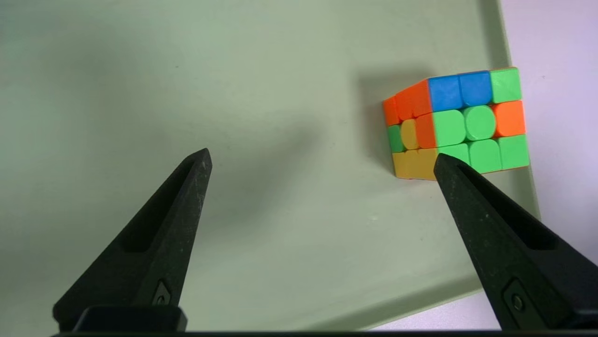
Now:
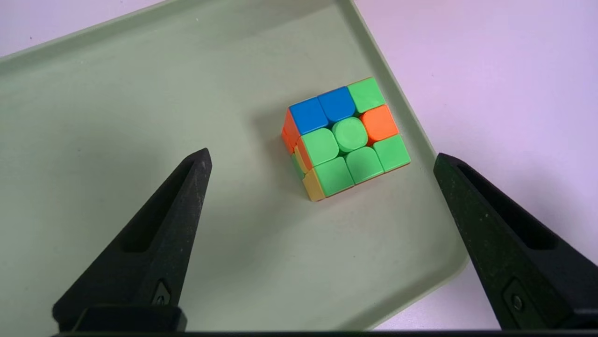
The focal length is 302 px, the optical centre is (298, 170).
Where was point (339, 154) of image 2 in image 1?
[464, 141]
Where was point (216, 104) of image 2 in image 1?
[325, 53]
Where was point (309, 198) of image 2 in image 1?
[395, 174]
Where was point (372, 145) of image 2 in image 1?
[497, 139]
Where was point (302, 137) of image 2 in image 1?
[434, 114]
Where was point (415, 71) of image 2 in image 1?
[529, 69]
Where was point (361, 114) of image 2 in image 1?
[495, 104]
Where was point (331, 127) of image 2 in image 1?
[463, 111]
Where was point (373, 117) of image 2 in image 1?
[505, 110]
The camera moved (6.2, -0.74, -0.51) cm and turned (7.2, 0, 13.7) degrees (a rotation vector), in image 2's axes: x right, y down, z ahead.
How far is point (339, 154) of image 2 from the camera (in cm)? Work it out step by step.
Same point in image 1: (464, 141)
Lens distortion: small
Without the rotation = (464, 141) rotated by (-7.2, 0, -13.7) degrees = (455, 141)
Shift in x = 455 - 339 = 116 px
Pixels from centre = 455 - 298 = 157 px
Depth = (focal length * move right - pixels from centre * move ahead) / shift = (302 * 6.2 - 157 * (-0.51)) / 116 = (1872.4 - (-80.07)) / 116 = 1952.47 / 116 = 16.8 cm
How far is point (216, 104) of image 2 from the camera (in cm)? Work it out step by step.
Same point in image 1: (325, 53)
Lens distortion: small
Without the rotation = (325, 53) rotated by (-7.2, 0, -13.7) degrees = (301, 92)
Shift in x = 301 - 216 = 85 px
Pixels from centre = 301 - 298 = 3 px
Depth = (focal length * move right - pixels from centre * move ahead) / shift = (302 * 6.2 - 3 * (-0.51)) / 85 = (1872.4 - (-1.53)) / 85 = 1873.93 / 85 = 22.0 cm
